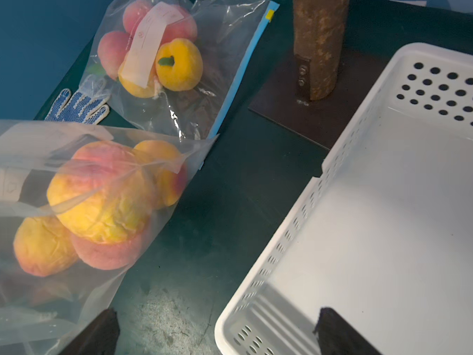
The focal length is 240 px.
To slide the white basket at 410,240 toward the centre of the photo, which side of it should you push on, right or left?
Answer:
right
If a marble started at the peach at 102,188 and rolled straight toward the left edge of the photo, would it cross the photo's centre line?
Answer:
no
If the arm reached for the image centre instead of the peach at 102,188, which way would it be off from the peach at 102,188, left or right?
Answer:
right
